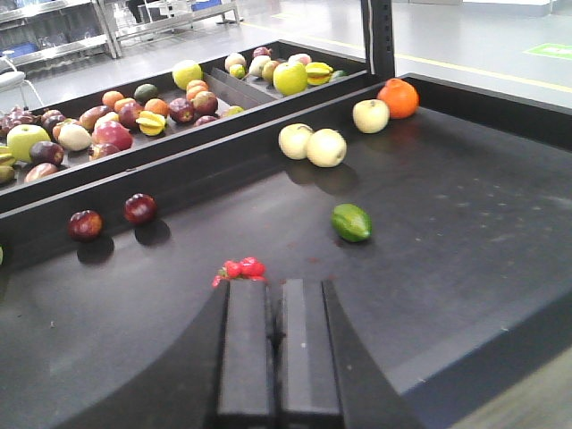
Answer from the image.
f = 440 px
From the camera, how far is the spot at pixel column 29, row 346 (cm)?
65.2 cm
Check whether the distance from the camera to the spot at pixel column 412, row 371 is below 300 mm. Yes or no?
no
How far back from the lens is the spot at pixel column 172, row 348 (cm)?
9.2 cm
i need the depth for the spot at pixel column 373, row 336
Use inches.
21.5 in
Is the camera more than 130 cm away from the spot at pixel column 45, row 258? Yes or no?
no
